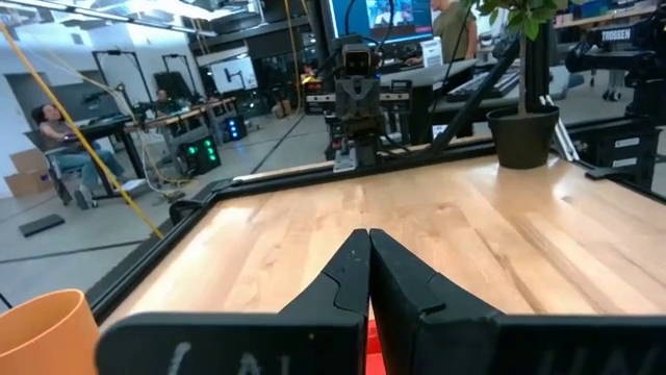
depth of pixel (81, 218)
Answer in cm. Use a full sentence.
In this image, the depth of pixel (81, 218) is roughly 402.9 cm.
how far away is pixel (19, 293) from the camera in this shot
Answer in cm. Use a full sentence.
Along the camera's viewing axis, pixel (19, 293) is 250.9 cm out.
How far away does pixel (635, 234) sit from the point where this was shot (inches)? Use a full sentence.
Pixel (635, 234) sits 15.1 in from the camera.
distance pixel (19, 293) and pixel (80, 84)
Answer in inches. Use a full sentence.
distance from pixel (19, 293) to pixel (80, 84) is roughly 116.5 in
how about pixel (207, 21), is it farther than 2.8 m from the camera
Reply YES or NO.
YES.
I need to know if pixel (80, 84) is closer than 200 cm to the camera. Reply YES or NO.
NO.
